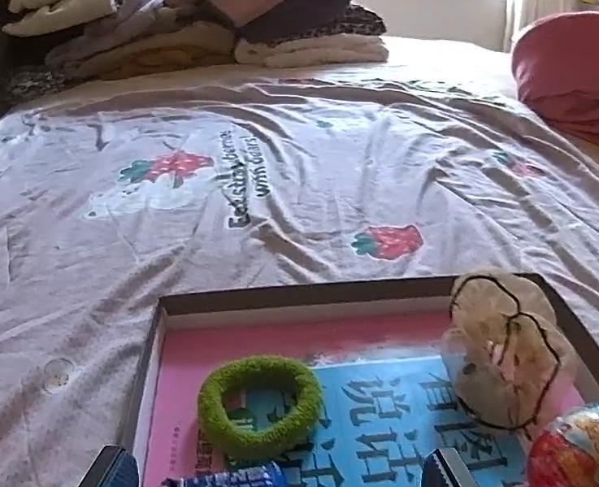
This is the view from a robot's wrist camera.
**Question:** What distance is the shallow box at <578, 328> from the camera at in millimeters? Format: JSON
**Answer:** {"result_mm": 319}

**Question:** Can you tell me whether the bed sheet at <131, 254> or point <534, 130> is closer to the camera? Format: JSON
**Answer:** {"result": "bed sheet at <131, 254>"}

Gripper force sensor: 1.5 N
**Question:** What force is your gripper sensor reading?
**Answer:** 1.5 N

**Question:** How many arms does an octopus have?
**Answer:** Eight arms

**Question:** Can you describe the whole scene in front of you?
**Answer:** I'm looking at a bed covered with a pale pink sheet printed with strawberries, with folded fabrics piled at the far end. Close to me is a shallow open box with a pink and blue bottom showing Chinese characters. It holds a fuzzy green ring, a beige scrunchie-like item with dark trim, a blue packaged item and part of a colorful round object.

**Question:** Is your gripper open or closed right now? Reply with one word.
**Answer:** Open

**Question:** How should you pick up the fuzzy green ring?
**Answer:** Pinch one side of its soft band gently and lift it straight up.

